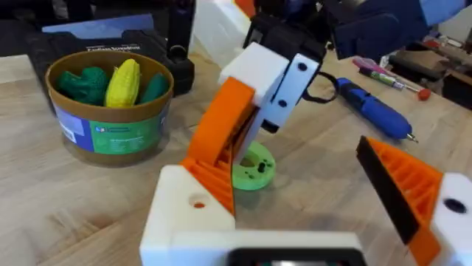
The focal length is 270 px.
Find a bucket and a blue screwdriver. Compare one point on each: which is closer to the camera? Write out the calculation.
Bucket: pixel (113, 135), depth ≈ 29.8 cm
Blue screwdriver: pixel (387, 119), depth ≈ 53.2 cm
Comparison: 29.8 < 53.2
Closer: bucket
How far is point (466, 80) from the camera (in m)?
1.462
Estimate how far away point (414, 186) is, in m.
0.128
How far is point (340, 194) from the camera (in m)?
0.389
